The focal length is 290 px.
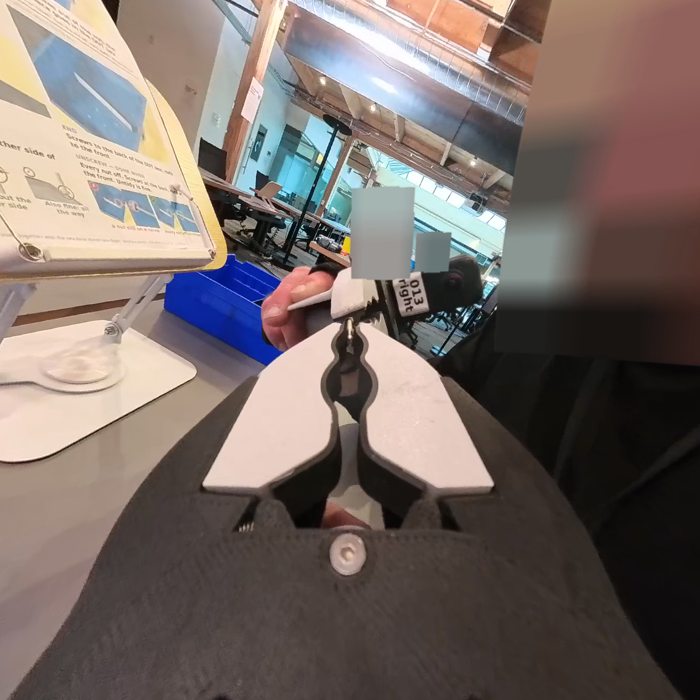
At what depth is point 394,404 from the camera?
8.4 cm

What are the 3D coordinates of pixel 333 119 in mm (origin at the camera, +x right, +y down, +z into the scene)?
(-195, -2781, 3536)

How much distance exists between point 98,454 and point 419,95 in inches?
187.24

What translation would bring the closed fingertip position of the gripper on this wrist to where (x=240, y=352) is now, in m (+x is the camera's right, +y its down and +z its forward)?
(-0.204, 0.015, 0.403)

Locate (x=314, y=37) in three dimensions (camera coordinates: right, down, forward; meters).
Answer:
(-0.437, -3.891, 3.651)

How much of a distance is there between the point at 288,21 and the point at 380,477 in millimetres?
5732

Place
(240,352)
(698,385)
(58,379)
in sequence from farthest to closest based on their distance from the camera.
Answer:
(240,352) > (58,379) > (698,385)

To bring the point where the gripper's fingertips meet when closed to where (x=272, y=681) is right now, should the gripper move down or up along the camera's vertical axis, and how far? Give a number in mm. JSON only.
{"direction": "down", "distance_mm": 52}

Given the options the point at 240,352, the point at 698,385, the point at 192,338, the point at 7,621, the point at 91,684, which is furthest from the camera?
the point at 240,352

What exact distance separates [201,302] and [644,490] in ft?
1.958

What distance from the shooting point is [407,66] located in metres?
3.510

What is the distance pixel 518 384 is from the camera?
335mm

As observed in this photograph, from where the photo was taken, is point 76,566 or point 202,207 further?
point 202,207

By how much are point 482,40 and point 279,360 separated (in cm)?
445.2

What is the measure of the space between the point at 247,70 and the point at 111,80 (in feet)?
15.253

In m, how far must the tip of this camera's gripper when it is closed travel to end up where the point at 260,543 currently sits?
0.103

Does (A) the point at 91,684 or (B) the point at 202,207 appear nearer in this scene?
(A) the point at 91,684

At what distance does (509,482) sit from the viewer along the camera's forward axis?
0.064m

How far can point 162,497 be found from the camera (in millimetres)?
60

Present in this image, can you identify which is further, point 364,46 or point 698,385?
point 364,46

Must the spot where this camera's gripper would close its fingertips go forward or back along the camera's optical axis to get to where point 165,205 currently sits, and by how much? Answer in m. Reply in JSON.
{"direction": "forward", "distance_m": 0.198}

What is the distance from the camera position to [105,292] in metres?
0.507

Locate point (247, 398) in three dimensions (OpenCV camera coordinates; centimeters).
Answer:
(-3.0, 1.4, 8.5)

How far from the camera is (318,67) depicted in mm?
3760

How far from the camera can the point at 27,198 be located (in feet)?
0.708

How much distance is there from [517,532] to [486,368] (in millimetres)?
379

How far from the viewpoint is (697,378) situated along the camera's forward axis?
0.211 metres
